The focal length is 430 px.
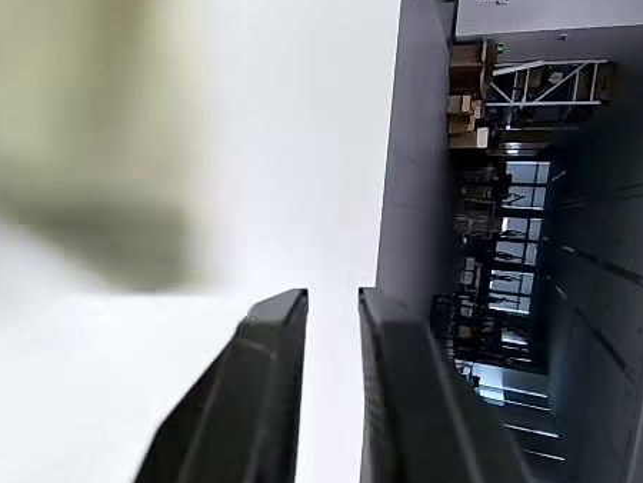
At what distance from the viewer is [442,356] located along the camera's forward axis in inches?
2.65

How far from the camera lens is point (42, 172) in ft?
0.331

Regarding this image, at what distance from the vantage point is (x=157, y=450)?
6.1 centimetres

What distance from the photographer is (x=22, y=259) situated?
0.097 m

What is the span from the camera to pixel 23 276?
0.098m

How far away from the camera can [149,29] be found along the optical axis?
12.6 cm

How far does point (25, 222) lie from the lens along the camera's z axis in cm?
9.7

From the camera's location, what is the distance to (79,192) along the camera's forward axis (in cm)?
10.9

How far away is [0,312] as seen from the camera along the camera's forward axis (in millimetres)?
94
